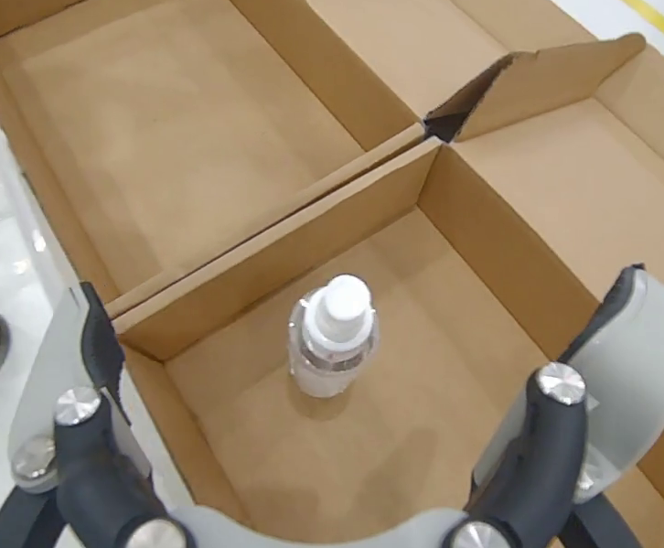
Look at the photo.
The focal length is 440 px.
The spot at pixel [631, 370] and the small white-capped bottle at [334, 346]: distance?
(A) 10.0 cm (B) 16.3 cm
A
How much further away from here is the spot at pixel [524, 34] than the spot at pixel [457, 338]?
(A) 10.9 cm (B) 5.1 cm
A
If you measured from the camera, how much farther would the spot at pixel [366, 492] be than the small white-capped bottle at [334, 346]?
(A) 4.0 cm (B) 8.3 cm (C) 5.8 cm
B
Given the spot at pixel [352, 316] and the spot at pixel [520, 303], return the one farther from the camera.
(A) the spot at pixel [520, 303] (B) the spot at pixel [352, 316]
A
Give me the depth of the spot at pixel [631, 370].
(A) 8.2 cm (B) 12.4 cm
A
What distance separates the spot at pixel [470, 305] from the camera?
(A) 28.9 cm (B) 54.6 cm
A
